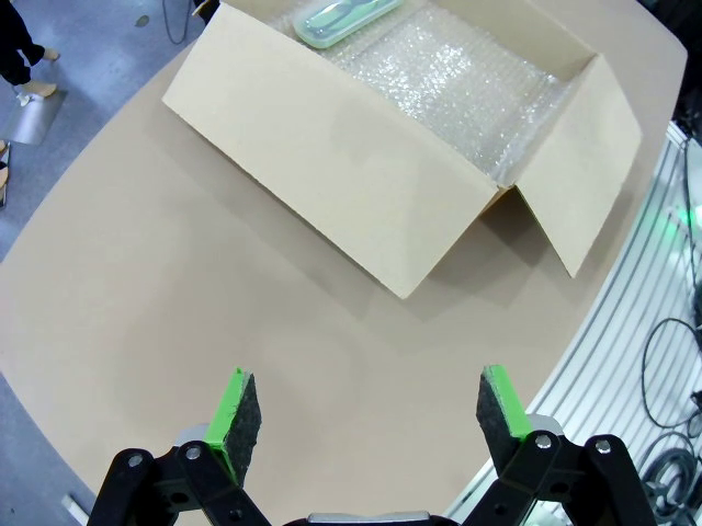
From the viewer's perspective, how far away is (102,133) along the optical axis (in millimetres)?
410

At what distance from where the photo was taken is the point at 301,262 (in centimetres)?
39.4

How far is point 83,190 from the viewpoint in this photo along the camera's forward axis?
1.301 feet

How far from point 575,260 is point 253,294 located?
318 millimetres

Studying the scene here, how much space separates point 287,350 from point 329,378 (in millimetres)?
49

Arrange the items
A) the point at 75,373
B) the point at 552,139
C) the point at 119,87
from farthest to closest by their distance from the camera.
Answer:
the point at 119,87 > the point at 75,373 > the point at 552,139

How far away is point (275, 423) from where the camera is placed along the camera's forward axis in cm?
36.3

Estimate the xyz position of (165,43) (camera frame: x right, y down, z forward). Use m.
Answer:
(-0.859, -1.045, 1.492)

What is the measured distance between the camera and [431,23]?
17.77 inches

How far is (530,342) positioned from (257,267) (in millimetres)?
296

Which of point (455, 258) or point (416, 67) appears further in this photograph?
point (416, 67)

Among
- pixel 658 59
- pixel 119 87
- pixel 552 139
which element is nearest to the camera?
pixel 552 139

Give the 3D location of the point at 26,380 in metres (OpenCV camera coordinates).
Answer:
(-0.388, 0.134, 0.349)

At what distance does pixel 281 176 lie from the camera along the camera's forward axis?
35.8 centimetres

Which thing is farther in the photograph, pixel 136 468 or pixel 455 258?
pixel 455 258

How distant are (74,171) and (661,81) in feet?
3.00

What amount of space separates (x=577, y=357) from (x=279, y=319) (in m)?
0.45

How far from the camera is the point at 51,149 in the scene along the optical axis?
1386mm

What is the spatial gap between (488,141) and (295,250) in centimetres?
24.7

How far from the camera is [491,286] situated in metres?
0.40

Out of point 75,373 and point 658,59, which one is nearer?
point 75,373

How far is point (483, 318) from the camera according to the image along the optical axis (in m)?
0.39

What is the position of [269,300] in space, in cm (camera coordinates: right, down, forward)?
(-8.0, 3.1, 38.5)
